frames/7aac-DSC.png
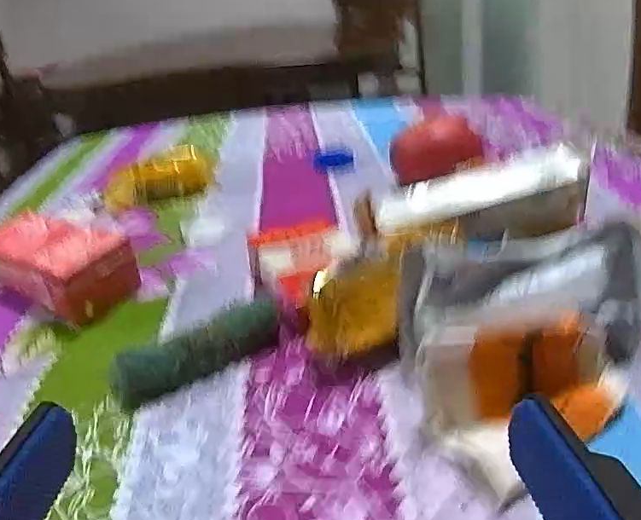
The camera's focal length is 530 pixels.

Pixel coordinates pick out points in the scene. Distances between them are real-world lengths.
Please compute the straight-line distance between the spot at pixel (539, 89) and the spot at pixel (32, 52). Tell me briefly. Roughly 2345 mm.
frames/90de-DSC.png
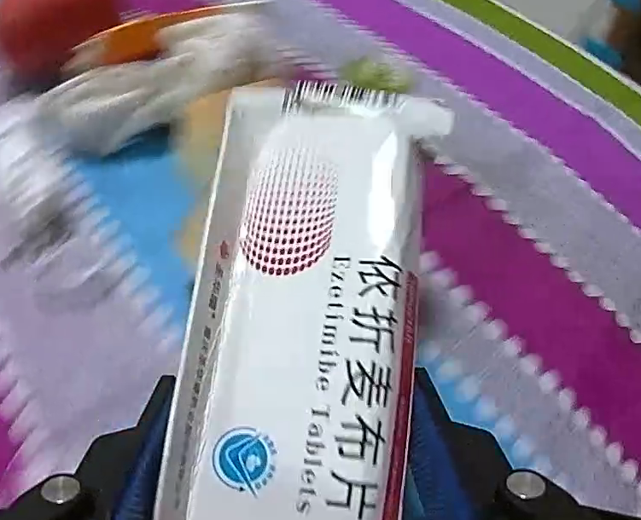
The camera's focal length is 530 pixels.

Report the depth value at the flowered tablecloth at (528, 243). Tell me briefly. About 190 mm from the camera.
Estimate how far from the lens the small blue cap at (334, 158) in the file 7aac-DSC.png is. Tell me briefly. Looks like 474 mm.
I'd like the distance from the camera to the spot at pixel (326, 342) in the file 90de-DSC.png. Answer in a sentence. It's 96 mm away.
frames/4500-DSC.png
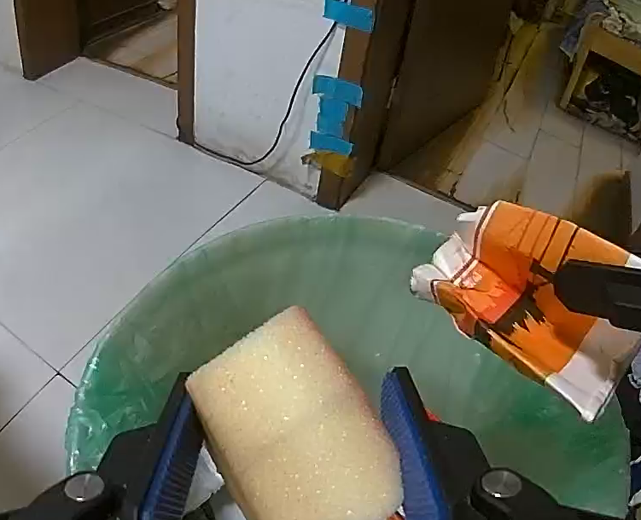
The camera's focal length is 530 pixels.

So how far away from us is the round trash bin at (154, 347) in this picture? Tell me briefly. About 239 mm from the camera.
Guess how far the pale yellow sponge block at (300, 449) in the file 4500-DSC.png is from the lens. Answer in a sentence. It's 100 mm away.
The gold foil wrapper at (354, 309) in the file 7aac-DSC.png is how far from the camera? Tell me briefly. About 221 mm.
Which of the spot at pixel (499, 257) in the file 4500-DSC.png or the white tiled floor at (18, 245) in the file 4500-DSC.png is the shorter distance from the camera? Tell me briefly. Going with the spot at pixel (499, 257) in the file 4500-DSC.png.
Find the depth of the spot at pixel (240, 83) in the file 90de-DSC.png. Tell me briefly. Around 181 mm.
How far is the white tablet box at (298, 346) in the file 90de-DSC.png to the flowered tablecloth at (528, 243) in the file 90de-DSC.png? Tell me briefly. approx 128 mm
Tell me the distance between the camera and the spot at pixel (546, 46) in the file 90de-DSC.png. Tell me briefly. Maybe 310 mm.
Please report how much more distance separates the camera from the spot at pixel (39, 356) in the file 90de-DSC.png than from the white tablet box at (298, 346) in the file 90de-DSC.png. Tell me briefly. Roughly 43 mm farther from the camera.
